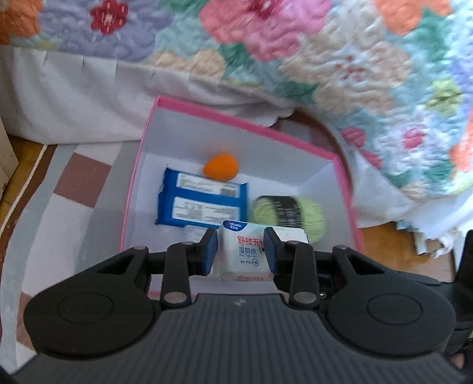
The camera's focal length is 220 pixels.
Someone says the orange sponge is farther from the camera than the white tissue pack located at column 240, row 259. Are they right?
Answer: yes
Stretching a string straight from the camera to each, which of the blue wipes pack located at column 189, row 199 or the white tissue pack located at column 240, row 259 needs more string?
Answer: the blue wipes pack
